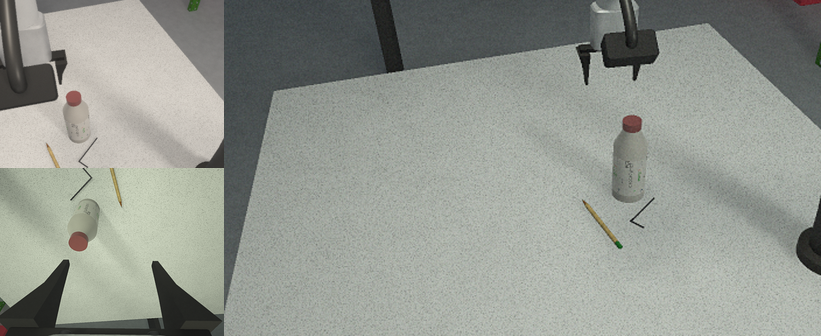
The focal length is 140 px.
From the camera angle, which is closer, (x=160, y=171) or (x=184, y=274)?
(x=160, y=171)

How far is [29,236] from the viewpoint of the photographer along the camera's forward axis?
1.243 feet

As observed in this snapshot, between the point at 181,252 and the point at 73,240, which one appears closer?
the point at 73,240

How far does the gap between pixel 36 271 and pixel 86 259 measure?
0.574 feet

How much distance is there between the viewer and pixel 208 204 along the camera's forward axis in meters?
0.34

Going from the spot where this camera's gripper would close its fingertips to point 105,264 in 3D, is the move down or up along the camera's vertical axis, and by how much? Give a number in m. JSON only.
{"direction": "down", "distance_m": 0.031}

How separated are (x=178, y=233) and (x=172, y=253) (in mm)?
69

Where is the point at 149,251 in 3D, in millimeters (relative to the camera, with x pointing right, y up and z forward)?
(114, 2, 419)

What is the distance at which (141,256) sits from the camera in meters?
0.43

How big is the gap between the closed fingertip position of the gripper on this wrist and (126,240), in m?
0.29

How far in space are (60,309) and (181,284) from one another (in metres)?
0.50

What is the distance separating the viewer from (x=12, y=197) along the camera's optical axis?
1.040 ft

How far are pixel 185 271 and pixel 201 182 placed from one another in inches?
10.99

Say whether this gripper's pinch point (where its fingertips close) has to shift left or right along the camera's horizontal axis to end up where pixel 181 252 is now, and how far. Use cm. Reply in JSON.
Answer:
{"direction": "right", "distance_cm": 21.2}

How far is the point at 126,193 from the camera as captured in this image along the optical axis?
1.039 ft

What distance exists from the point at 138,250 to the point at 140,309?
1.066 ft

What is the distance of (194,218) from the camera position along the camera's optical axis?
35.7 centimetres

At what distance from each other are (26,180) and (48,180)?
48 millimetres

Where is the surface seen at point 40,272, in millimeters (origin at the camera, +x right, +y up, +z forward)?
(-238, -68, 462)

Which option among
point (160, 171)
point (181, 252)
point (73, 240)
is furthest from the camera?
point (181, 252)

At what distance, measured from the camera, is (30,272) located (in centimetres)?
46.2

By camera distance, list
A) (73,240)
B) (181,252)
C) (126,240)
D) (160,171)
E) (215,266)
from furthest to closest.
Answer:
(215,266), (181,252), (126,240), (160,171), (73,240)

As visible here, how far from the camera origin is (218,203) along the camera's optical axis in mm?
334

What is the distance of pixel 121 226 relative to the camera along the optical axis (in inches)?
14.44

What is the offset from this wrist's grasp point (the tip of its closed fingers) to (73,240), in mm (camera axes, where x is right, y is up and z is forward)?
(-59, 26, 112)

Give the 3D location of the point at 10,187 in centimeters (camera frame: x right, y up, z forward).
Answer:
(-22.0, 14.0, 30.5)
